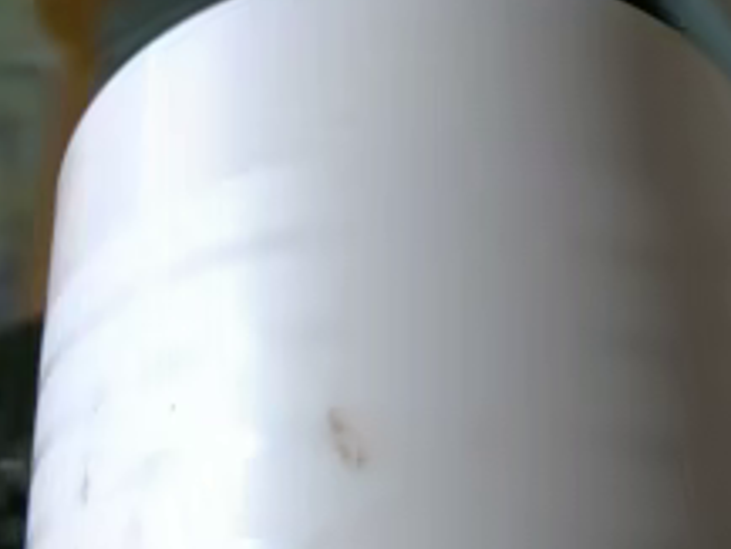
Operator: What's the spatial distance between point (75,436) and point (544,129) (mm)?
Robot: Around 44 mm.
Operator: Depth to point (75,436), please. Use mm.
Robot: Roughly 87 mm from the viewpoint.
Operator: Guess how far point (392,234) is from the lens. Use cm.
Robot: Looks like 8.1 cm.
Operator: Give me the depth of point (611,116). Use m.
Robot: It's 0.088 m away.
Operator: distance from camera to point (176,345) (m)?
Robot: The depth is 0.082 m.
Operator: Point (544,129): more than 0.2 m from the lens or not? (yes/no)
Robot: No.
